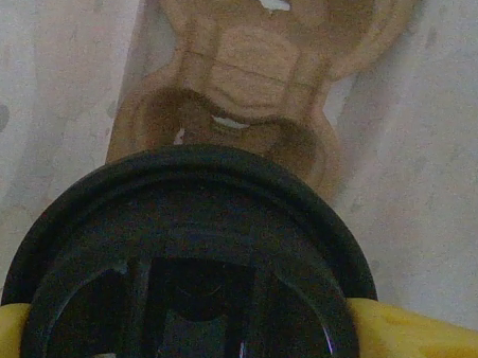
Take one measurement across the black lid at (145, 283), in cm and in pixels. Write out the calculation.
Actual span ≈ 8.3 cm
Opposite edges: (6, 283), (372, 283)
Span in the image = 372 - 6 = 366 px
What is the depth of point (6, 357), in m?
0.08
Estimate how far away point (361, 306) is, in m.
0.09
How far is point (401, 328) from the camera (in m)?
0.07
